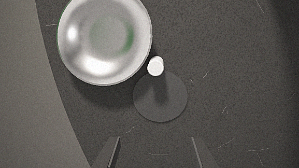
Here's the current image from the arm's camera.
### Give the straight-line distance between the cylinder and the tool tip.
about 5.5 inches

